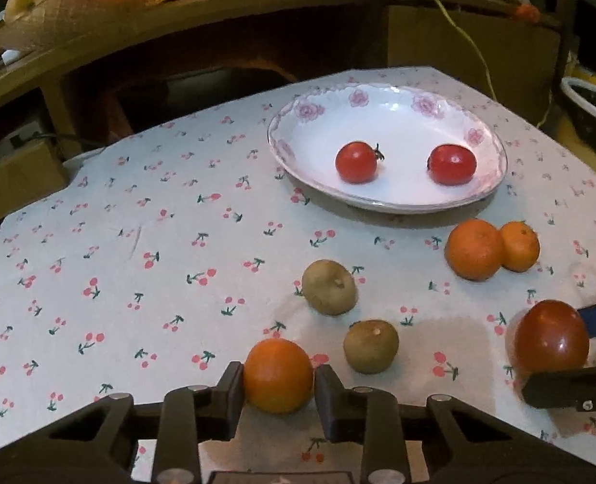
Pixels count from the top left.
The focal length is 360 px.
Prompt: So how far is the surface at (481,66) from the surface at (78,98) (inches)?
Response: 22.4 in.

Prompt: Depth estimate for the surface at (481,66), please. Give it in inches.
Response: 18.7 in.

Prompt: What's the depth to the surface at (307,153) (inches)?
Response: 11.0 in.

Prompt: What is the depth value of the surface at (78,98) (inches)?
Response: 12.9 in.

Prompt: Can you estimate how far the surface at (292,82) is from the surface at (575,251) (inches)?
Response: 14.5 in.

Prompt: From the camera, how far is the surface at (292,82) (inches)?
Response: 16.9 in.

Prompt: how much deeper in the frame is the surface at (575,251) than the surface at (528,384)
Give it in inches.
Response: 3.0 in.

